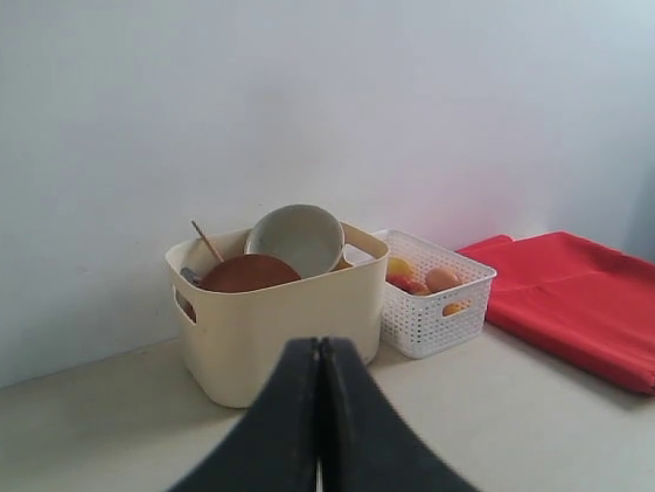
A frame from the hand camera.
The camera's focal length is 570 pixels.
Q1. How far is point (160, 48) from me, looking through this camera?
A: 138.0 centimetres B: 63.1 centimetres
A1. B

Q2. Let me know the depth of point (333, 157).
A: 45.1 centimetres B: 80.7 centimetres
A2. B

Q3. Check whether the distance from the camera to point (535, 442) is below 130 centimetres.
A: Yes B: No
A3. A

